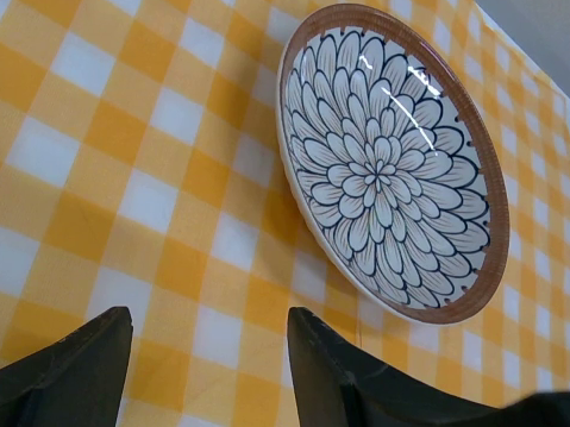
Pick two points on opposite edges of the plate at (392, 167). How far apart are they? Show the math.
Actual size ≈ 19.9 cm
Edges: (314, 12), (467, 317)
Size in the image = √((467 − 314)² + (317 − 12)²) = 341 px
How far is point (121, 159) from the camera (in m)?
0.22
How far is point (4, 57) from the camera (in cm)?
19.8
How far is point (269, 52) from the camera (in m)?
0.28
